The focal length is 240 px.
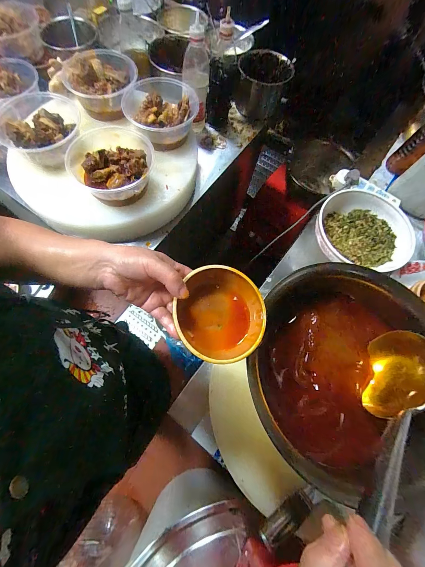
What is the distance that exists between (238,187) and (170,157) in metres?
0.658

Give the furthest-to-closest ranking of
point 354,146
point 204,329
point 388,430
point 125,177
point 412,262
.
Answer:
point 354,146, point 412,262, point 125,177, point 388,430, point 204,329

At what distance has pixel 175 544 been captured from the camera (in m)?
0.519

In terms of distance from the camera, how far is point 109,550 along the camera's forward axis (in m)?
0.743

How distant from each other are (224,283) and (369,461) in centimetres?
32.6

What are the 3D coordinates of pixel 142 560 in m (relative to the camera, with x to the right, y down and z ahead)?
(-0.145, 0.553, 0.496)

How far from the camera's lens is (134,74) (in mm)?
544

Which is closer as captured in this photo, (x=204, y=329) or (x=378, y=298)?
(x=204, y=329)

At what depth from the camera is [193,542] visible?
52.5 cm

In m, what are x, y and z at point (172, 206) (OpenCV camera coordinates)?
(-0.099, -0.184, 0.570)

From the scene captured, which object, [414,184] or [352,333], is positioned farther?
[414,184]

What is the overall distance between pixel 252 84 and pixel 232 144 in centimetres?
16.3

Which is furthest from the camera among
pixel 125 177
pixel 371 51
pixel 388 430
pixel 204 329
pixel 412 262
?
pixel 371 51

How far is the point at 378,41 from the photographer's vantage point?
58.6cm

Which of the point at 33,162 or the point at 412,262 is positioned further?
the point at 412,262

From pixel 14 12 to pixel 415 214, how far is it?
51.64 inches

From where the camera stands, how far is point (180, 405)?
1.546ft

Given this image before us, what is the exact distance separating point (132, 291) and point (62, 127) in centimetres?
48.2

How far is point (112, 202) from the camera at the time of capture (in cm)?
49.7

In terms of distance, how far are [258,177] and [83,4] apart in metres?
0.814

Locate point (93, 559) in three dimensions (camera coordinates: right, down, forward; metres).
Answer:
(-0.350, 0.793, 0.706)

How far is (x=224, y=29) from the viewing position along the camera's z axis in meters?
0.566

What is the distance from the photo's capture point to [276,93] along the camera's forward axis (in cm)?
72.2
